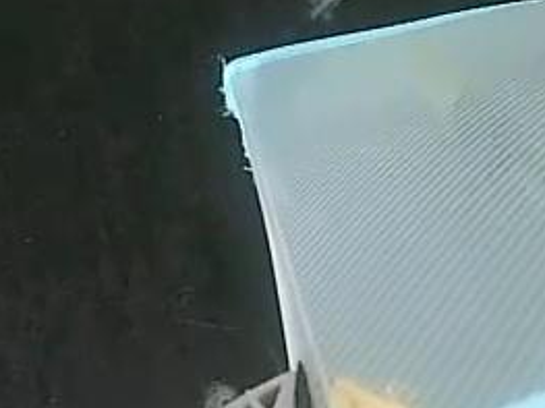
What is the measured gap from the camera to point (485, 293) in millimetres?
141

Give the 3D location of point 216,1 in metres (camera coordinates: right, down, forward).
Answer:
(-0.015, -0.058, 0.280)

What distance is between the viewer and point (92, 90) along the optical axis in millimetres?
284

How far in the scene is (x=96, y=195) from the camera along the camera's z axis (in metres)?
0.284

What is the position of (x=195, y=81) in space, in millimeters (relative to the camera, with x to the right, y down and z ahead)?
(-22, -35, 281)

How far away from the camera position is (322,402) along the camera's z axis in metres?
0.129

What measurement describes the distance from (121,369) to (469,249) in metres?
0.157

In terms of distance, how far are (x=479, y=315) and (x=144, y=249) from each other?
0.161 meters

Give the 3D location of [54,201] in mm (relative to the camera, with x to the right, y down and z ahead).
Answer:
(-62, 0, 285)

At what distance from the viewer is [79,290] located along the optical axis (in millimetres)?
285

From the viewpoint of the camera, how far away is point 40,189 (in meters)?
0.286

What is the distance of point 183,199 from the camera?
0.922ft

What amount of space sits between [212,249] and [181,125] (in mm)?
37

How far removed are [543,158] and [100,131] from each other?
15.0 cm

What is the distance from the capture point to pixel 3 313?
0.288 meters

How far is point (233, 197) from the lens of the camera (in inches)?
11.01
